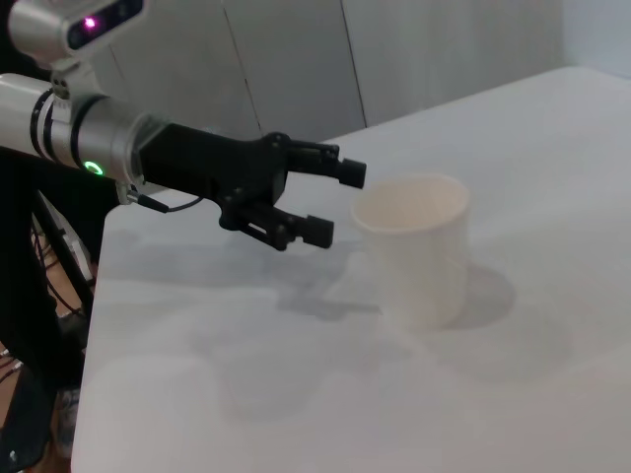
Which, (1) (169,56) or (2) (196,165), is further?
(1) (169,56)

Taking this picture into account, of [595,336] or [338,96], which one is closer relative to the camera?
[595,336]

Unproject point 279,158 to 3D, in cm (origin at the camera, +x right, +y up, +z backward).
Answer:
(-2.8, 5.3, -39.1)

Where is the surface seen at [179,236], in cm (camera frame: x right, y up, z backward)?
(-13.6, 0.2, -57.0)

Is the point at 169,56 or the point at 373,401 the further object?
the point at 169,56

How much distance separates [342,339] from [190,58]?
5.527 feet

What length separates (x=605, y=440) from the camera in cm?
29.3

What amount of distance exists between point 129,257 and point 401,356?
0.30 meters

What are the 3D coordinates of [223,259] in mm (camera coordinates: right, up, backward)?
(-86, -19, -516)

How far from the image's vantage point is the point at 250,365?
0.39 m

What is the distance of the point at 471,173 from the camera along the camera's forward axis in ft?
1.84

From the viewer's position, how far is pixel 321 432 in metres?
0.33

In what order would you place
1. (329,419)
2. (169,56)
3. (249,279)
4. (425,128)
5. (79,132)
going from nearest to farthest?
1. (329,419)
2. (79,132)
3. (249,279)
4. (425,128)
5. (169,56)

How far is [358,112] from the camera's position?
2131mm

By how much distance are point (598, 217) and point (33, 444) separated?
138.5 centimetres

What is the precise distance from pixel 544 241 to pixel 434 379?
159mm

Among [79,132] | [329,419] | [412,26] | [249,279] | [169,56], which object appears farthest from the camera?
[169,56]

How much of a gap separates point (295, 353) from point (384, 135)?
362 millimetres

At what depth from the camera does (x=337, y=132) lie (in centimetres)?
215.7

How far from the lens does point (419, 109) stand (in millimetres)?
1688

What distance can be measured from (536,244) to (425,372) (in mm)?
152

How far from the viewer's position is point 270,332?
417 mm

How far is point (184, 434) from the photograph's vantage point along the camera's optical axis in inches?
13.85
